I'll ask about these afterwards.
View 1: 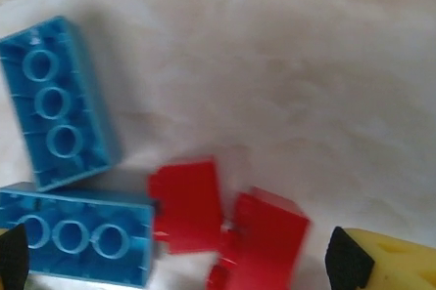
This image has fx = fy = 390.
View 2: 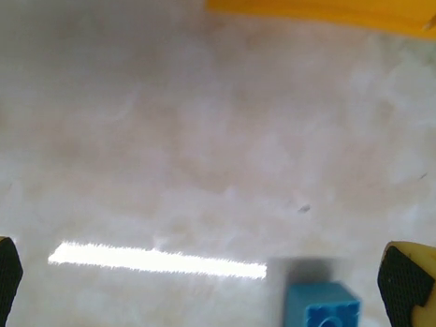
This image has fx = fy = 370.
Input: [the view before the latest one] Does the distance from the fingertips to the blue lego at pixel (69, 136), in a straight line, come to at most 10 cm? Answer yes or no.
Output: yes
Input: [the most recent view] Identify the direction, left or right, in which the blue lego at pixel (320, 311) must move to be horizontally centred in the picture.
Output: left
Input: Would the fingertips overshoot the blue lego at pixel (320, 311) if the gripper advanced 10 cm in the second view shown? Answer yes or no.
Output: yes
